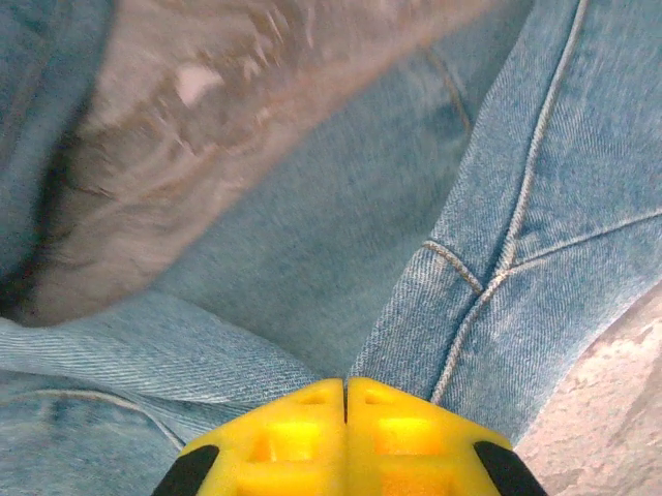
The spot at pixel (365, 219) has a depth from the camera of 0.179 m.
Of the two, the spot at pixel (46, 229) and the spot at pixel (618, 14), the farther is the spot at pixel (46, 229).
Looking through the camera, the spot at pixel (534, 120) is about 0.156 m away.
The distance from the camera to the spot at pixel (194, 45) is 0.188 m.
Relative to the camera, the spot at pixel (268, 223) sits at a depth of 0.183 m.
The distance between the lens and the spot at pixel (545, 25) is 0.163 m.
